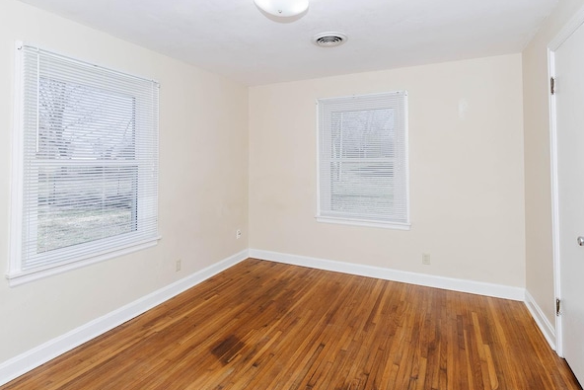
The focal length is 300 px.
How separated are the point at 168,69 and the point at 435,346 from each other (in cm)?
350

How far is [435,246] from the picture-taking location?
11.1ft

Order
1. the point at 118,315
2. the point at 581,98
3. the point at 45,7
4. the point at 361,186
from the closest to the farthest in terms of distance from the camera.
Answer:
the point at 581,98, the point at 45,7, the point at 118,315, the point at 361,186

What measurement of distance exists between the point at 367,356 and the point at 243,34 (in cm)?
275

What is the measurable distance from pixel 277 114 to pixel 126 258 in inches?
102

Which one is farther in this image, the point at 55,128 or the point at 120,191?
the point at 120,191

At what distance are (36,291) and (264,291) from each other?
6.34 ft

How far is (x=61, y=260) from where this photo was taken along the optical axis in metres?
2.30

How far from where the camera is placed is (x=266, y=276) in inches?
148

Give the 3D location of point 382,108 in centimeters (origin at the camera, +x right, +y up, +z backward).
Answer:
(108, 104, -353)

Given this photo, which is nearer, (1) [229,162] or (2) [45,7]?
(2) [45,7]

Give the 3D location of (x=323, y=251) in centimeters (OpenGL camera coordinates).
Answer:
(42, -75, -403)

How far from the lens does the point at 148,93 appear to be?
2887 mm

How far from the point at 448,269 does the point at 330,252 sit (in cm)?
139

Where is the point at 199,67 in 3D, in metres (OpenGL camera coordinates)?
(-1.06, 1.47, -3.44)

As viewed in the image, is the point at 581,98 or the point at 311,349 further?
the point at 311,349

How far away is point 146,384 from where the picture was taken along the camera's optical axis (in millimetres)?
1947

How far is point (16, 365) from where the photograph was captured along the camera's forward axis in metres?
2.05

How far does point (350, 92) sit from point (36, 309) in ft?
11.9

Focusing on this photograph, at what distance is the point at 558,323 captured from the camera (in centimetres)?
210

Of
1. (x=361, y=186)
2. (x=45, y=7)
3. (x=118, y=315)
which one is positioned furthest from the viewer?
(x=361, y=186)

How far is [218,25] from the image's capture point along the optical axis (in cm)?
238

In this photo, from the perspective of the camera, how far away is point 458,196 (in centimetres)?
324
